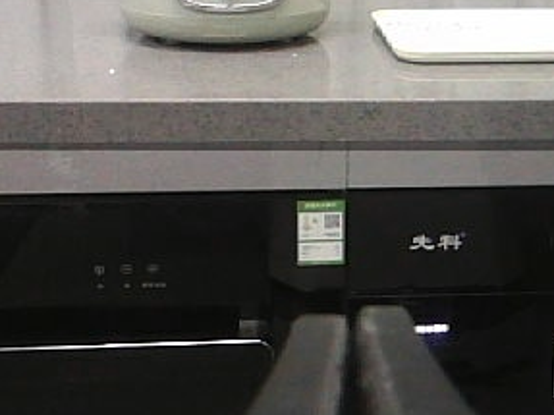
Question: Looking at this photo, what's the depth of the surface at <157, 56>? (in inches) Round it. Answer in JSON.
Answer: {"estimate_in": 40}

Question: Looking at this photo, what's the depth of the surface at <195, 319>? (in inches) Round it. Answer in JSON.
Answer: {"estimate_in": 36}

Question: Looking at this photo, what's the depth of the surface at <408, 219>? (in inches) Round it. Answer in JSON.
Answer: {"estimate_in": 35}

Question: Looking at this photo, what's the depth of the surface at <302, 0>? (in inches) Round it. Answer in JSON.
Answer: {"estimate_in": 41}

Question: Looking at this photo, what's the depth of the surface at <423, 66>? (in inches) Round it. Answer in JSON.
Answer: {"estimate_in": 38}

